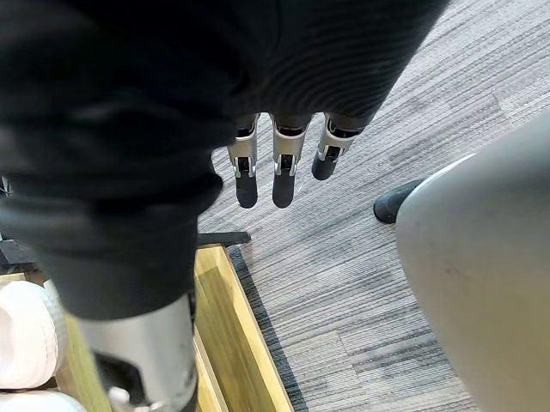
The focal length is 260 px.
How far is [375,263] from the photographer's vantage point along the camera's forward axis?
53.3 centimetres

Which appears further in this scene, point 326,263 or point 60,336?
point 326,263

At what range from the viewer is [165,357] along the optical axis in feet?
0.201

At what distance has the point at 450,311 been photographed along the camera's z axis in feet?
0.533

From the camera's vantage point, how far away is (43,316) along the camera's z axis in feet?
0.693

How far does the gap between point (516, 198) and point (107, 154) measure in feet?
0.496

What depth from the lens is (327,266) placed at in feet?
1.868

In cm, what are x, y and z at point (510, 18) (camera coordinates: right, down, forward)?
(43.0, -35.2, 44.4)

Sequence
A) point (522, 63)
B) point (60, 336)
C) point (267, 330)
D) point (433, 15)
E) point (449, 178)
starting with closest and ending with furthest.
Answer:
point (433, 15) < point (449, 178) < point (60, 336) < point (522, 63) < point (267, 330)

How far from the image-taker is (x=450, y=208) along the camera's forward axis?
0.474 ft

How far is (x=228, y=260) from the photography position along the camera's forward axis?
0.555 m

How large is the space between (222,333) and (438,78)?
2.150ft

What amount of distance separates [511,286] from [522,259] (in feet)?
0.054

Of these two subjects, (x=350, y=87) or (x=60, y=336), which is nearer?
(x=350, y=87)

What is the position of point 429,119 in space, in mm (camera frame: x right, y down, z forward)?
(308, -184, 496)

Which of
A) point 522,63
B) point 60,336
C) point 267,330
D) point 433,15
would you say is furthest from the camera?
point 267,330

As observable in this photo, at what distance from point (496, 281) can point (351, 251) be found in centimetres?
42.8

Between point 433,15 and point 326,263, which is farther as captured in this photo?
point 326,263

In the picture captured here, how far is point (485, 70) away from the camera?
1.515 ft

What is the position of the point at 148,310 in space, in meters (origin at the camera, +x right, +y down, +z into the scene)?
(-0.025, 0.020, 0.055)

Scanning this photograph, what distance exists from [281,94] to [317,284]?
1.824 feet

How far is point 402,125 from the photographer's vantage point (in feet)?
1.683

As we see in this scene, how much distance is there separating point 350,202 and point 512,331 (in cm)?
43.2
